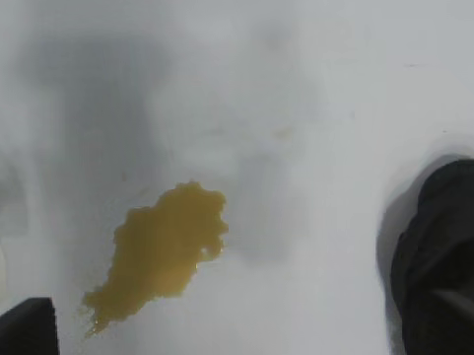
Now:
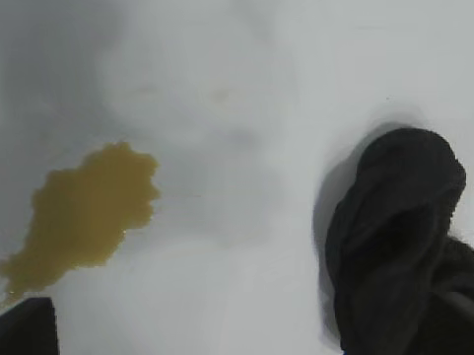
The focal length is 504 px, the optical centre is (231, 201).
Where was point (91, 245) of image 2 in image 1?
[167, 277]
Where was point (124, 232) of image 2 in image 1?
[197, 264]
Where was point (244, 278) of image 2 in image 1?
[311, 307]
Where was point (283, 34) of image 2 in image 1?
[340, 76]
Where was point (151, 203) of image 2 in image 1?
[220, 237]
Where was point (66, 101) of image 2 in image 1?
[143, 147]
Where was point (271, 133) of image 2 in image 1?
[332, 169]
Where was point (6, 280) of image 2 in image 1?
[92, 311]
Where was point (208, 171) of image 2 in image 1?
[273, 206]
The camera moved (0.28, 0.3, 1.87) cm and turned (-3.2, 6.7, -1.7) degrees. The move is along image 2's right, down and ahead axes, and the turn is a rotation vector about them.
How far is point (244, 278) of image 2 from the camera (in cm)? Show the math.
In image 1: (311, 307)
Lens distortion: small
With the camera's turn undone = (311, 307) rotated by (3.2, -6.7, 1.7) degrees = (248, 278)
Parallax in x = 248 − 244 = 4 px, too small to triangulate
Depth by eye ≈ 26.7 cm
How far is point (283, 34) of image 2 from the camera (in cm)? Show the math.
In image 1: (340, 76)
Lens distortion: small
With the camera's turn undone = (340, 76) rotated by (3.2, -6.7, 1.7) degrees = (285, 51)
Parallax in y = 51 − 34 = 17 px
Pixels from centre = 51 − 201 = -150 px
Depth = (focal length × move down − pixels from centre × move ahead) / parallax = (504 × 0.3 − (-150) × 1.87) / 17 = (151.2 − (-280.5)) / 17 = 431.7 / 17 = 25.4 cm
